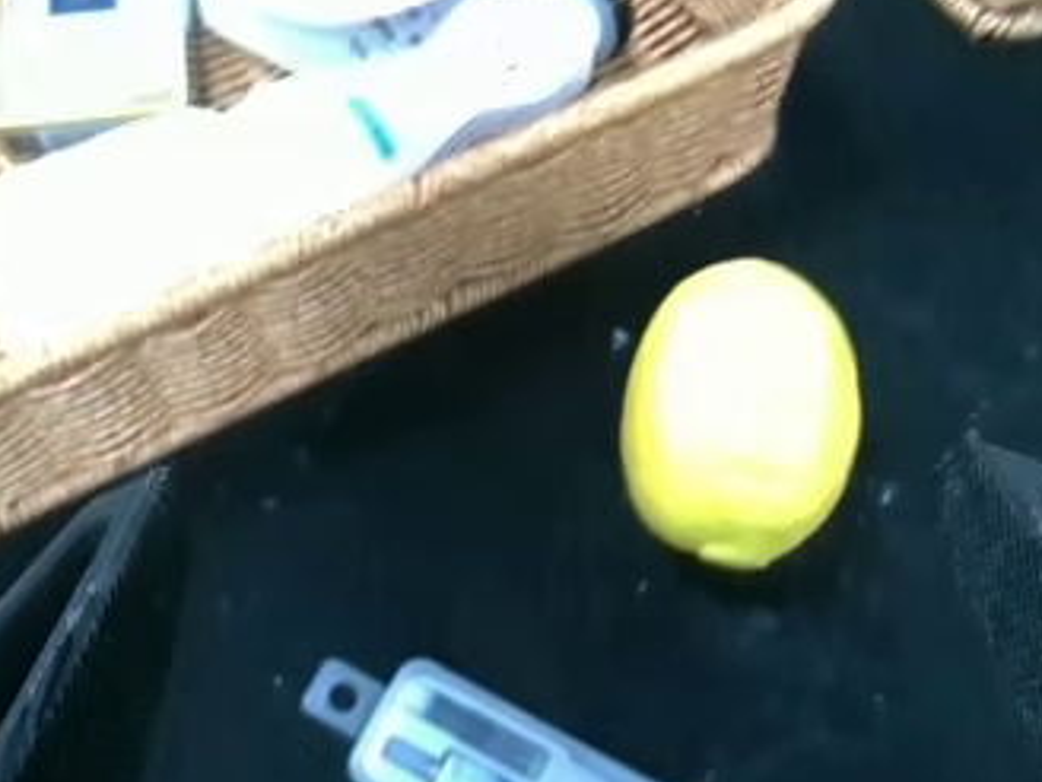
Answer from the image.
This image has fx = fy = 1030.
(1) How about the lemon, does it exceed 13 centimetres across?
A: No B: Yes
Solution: A
